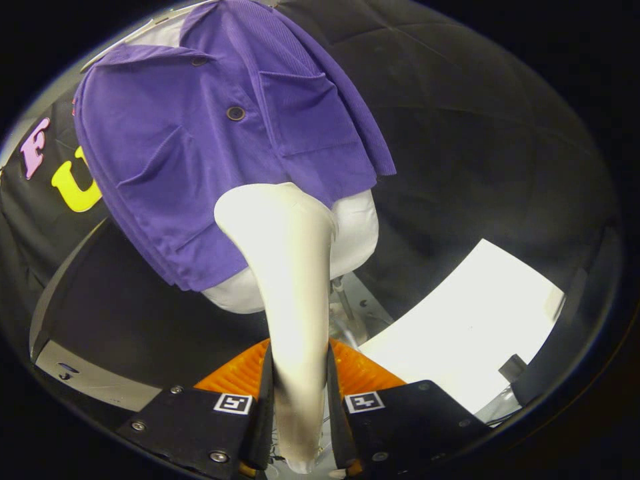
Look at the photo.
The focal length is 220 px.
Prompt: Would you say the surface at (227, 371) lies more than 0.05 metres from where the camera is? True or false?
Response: True.

